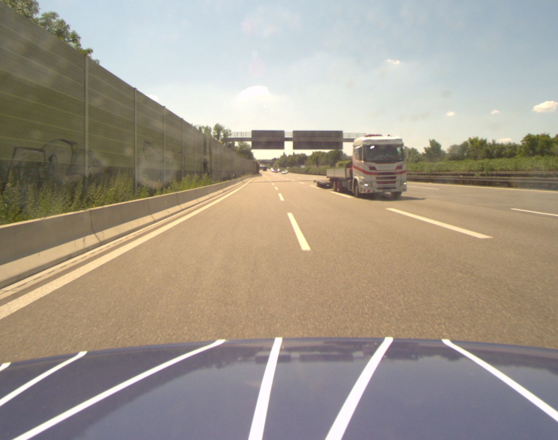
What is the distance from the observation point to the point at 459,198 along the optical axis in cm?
1691

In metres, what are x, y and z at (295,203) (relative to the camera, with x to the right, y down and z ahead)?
(0.88, -0.92, 17.24)

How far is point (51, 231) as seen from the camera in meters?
6.16

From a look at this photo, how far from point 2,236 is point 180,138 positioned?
56.8 ft

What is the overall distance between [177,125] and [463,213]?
55.0 ft

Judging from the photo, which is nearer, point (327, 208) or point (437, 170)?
point (327, 208)

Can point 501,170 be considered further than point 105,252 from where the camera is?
Yes

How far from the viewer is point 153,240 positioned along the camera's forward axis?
8.70 metres

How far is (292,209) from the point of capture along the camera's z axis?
14.5 metres

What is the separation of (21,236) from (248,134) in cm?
5365

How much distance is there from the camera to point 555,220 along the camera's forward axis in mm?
9557

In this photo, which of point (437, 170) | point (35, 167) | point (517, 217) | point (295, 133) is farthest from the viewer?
point (295, 133)

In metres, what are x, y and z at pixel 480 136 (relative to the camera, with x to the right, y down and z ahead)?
(39.17, -16.30, 61.88)

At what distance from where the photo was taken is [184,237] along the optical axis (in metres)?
8.81

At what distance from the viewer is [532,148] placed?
4612 centimetres

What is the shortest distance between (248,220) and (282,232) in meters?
2.98

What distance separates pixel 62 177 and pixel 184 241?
433 cm

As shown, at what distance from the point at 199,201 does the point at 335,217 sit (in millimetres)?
9073

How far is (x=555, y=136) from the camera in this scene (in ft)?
150

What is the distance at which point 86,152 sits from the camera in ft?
34.2

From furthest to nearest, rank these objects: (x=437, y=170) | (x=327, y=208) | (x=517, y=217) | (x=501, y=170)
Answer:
1. (x=437, y=170)
2. (x=501, y=170)
3. (x=327, y=208)
4. (x=517, y=217)

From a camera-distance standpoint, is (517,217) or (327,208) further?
(327,208)

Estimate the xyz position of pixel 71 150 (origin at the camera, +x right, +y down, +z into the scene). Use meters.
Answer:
(-6.26, -2.09, 9.61)
